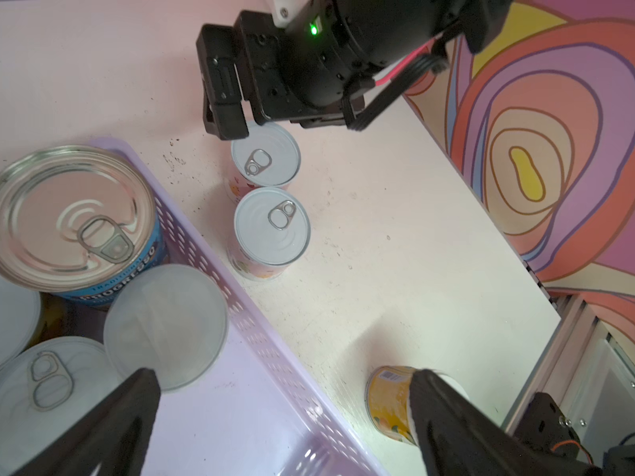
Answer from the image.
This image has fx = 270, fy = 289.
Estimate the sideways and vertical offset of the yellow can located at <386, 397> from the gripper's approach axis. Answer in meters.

right: 0.098 meters; down: 0.156 meters

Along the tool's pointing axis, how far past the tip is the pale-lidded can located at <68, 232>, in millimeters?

74 millimeters

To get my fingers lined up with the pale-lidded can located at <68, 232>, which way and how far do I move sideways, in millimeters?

left: 123 millimeters

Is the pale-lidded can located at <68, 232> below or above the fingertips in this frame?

above

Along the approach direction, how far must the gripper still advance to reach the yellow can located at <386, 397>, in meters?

0.097 meters

